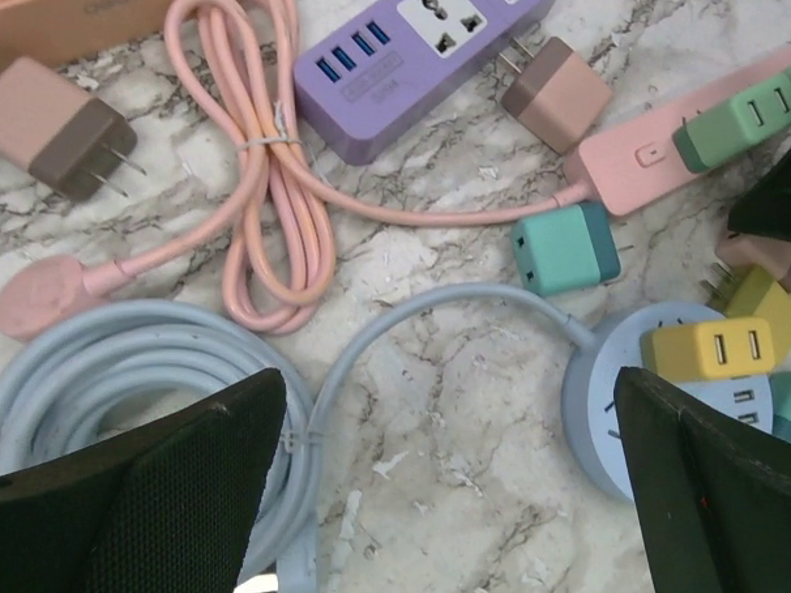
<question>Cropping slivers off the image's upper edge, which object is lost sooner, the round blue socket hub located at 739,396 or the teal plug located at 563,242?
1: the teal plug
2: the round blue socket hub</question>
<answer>1</answer>
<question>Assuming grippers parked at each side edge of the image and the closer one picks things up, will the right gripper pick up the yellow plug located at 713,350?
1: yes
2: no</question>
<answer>1</answer>
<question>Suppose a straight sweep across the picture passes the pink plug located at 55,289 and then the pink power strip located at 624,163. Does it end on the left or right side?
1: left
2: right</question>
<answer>2</answer>
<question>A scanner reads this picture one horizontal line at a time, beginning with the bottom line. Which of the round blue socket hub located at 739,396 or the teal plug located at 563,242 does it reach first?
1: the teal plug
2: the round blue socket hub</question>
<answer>2</answer>
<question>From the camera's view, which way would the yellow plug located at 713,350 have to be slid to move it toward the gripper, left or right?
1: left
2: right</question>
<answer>1</answer>
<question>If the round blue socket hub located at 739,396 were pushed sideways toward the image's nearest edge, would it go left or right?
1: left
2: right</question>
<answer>2</answer>
